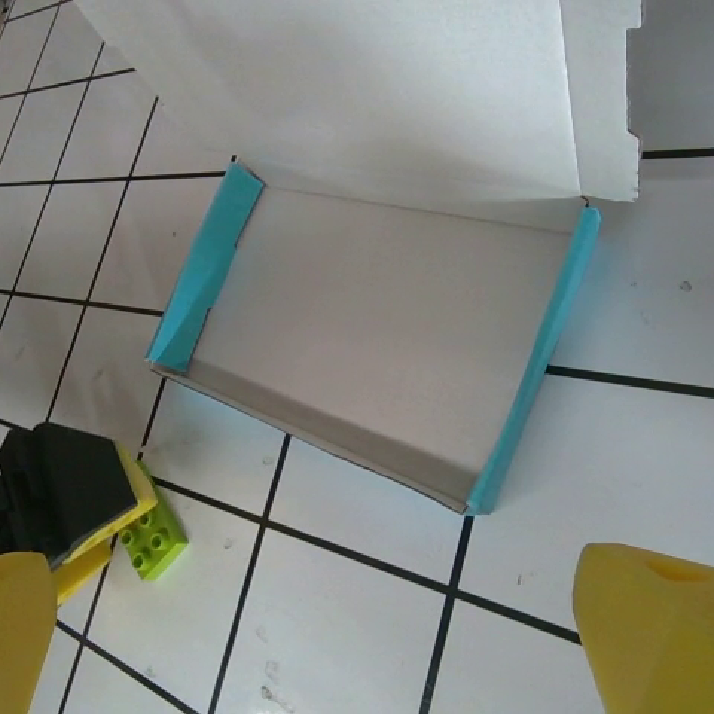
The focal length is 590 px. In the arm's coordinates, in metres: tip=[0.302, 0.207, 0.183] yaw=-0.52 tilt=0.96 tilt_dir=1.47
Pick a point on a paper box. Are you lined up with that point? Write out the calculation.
Paper box: at (387, 327)
Going straight down, the gripper lands at: (527, 588)
Gap right in the picture ≈ -0.047 m
Gap up in the picture ≈ 0.123 m
Picture right, in the arm's axes = (cos(yaw), sin(yaw)) = (cos(-0.52), sin(-0.52)) = (0.868, -0.497)
Picture up, in the arm's axes = (-sin(yaw), cos(yaw)) = (0.497, 0.868)
Move = gap right * picture right + gap up * picture up = -0.047 * (0.868, -0.497) + 0.123 * (0.497, 0.868) = (0.020, 0.130) m
Target = tip + move = (0.302, 0.207) + (0.020, 0.130) = (0.322, 0.337) m
Length of the move = sqrt(0.020^2 + 0.130^2) = 0.132 m
Lined up (within 0.02 m)? 0.132 >= 0.02, so no
